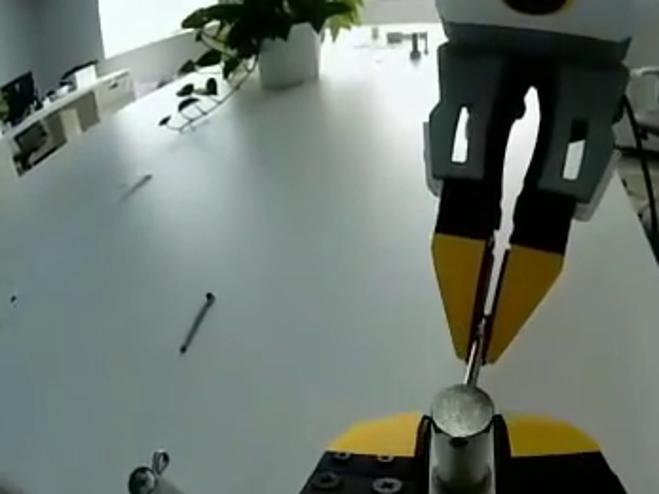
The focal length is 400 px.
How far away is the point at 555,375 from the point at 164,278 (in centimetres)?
29.2

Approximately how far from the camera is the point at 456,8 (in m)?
0.122

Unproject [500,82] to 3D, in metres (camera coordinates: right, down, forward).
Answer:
(0.065, -0.067, 0.141)

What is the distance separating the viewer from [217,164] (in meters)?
0.494

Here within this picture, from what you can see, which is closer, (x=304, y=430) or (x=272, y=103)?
(x=304, y=430)

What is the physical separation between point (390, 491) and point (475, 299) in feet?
0.285

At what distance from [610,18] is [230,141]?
525mm

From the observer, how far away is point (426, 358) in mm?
208

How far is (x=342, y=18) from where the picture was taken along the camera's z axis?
808 mm

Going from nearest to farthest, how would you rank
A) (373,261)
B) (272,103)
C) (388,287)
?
(388,287)
(373,261)
(272,103)

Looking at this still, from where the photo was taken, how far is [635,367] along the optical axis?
163 mm

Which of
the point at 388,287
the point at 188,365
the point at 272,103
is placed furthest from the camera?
the point at 272,103

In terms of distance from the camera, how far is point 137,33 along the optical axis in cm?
314.0

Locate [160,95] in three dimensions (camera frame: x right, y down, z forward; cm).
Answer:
(-52.1, -41.7, 104.8)

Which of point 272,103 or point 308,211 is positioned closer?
point 308,211

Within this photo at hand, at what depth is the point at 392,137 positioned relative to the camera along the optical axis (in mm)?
467

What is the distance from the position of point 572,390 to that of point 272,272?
8.37 inches

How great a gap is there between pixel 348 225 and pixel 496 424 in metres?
0.239

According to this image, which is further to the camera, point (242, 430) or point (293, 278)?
point (293, 278)

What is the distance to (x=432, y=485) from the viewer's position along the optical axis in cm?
15.0

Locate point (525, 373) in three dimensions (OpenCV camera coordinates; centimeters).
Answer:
(9.8, 6.7, 18.3)

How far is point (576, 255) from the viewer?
24.5 cm

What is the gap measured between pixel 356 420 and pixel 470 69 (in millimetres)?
170
